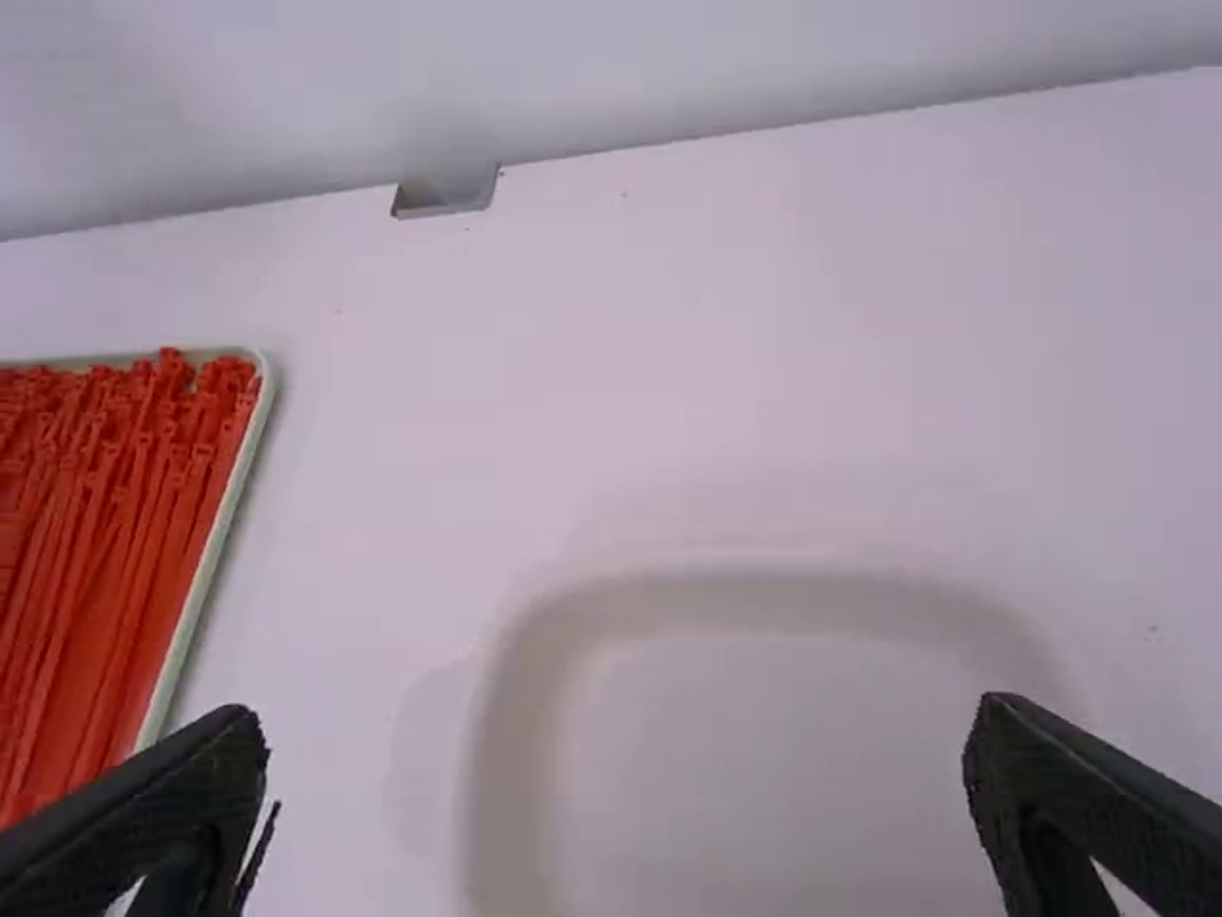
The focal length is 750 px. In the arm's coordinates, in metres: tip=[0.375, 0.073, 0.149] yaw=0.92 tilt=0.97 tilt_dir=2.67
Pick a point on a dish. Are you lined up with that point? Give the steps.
Dish: pixel (144, 554)
Going straight down, the gripper lands at: (757, 817)
Offset right in the picture ≈ -0.279 m
Offset up in the picture ≈ 0.118 m
Picture right, in the arm's axes = (cos(yaw), sin(yaw)) = (cos(0.92), sin(0.92)) = (0.606, 0.796)
Picture up, in the arm's axes = (-sin(yaw), cos(yaw)) = (-0.796, 0.606)
Move = offset right * picture right + offset up * picture up = -0.279 * (0.606, 0.796) + 0.118 * (-0.796, 0.606) = (-0.263, -0.151) m
New position = tip + move = (0.375, 0.073) + (-0.263, -0.151) = (0.112, -0.078) m
Length of the move = sqrt((-0.263)^2 + (-0.151)^2) = 0.303 m
Lined up (within 0.02 m)? 0.303 >= 0.02, so no
